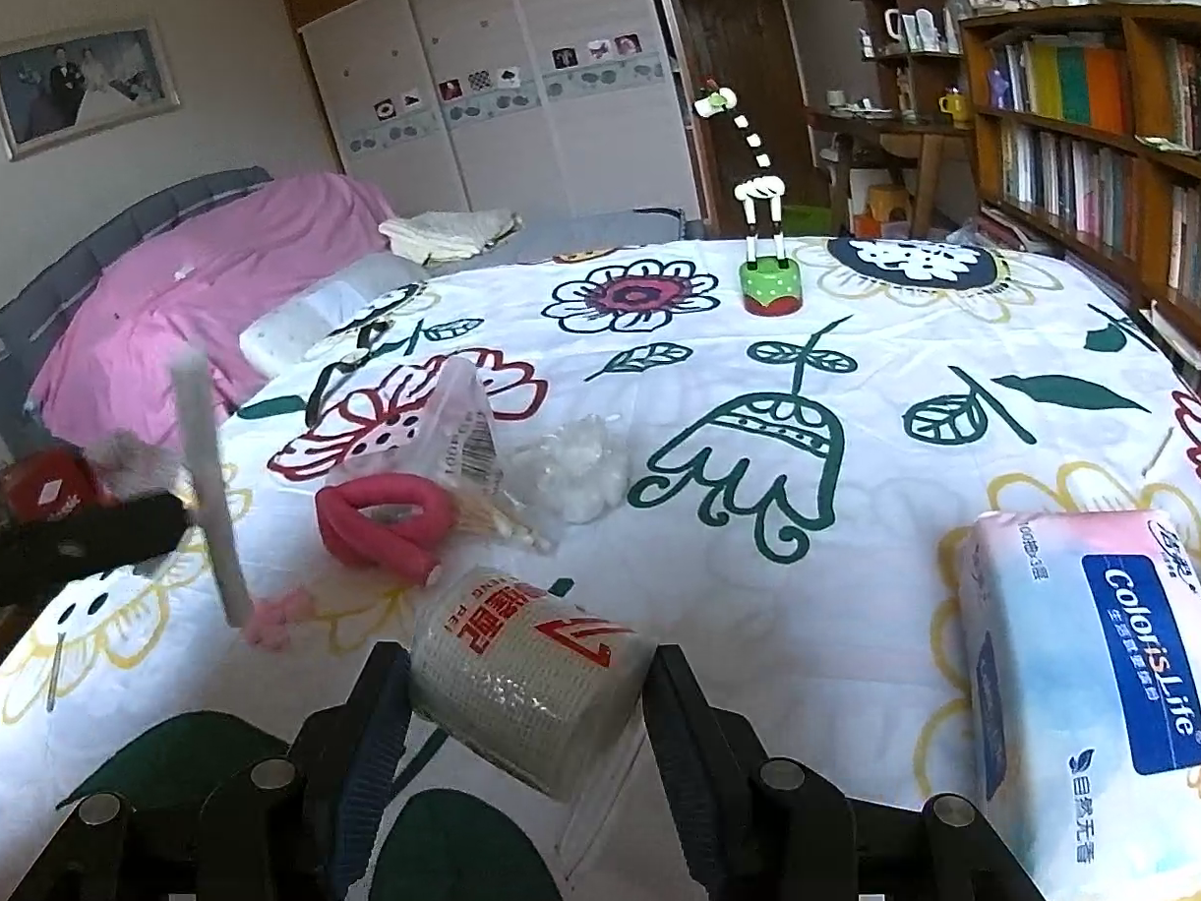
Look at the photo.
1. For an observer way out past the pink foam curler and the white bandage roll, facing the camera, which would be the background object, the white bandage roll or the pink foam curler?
the white bandage roll
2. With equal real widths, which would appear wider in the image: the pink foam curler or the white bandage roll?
the white bandage roll
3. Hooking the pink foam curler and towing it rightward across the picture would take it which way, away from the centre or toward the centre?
toward the centre
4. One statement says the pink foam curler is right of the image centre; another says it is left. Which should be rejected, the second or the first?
the first
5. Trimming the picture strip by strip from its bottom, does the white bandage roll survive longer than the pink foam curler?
no
